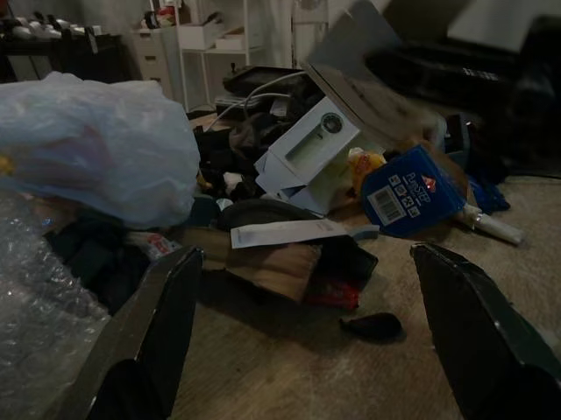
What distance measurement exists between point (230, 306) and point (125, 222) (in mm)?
106

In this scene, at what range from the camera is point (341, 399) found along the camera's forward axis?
22.3 cm

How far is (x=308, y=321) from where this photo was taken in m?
0.276

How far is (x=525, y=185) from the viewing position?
44.4 cm

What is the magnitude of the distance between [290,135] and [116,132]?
0.632ft

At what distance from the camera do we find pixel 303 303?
285mm

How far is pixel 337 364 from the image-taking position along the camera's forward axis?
24.4 cm

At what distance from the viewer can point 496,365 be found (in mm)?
69

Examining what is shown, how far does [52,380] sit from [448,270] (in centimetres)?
17.5

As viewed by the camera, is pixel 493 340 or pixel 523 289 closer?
pixel 493 340

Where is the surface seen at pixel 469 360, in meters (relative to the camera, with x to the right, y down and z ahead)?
(0.040, 0.034, 0.078)

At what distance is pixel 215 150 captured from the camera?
44.1cm

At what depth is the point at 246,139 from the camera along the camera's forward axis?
16.35 inches

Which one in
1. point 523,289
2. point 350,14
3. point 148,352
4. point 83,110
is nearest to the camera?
point 148,352

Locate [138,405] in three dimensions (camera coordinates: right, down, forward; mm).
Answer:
(-28, 37, 67)

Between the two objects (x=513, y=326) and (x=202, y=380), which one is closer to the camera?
(x=513, y=326)

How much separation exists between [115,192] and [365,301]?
210 mm

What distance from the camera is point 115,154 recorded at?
0.809 ft

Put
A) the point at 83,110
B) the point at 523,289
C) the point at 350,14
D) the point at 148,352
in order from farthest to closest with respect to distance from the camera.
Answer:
the point at 523,289 > the point at 83,110 > the point at 350,14 > the point at 148,352

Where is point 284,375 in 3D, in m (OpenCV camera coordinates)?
(-0.002, 0.112, 0.238)

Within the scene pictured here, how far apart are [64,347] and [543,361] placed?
18.5 cm

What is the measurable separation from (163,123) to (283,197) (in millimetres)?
148

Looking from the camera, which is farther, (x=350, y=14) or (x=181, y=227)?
(x=181, y=227)
